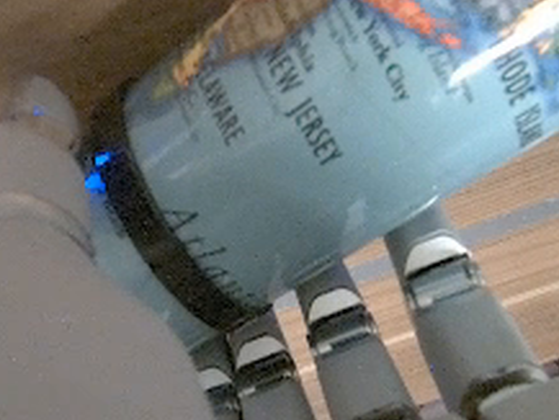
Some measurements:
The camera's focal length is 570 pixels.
How far from the camera would you say the spot at x=117, y=76 is, in mm? Answer in JSON.

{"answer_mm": 145}

What is the true 3D distance from the spot at x=542, y=305 to the spot at x=117, y=76, in mm? Answer in JSON.

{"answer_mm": 337}

Relative to the spot at x=539, y=210, how far back does the spot at x=542, y=305 sit, in mm? Answer in JSON.

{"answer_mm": 110}

Does the camera see the spot at x=557, y=351 from a shorter distance than the spot at x=78, y=34? Answer in JSON.

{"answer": false}

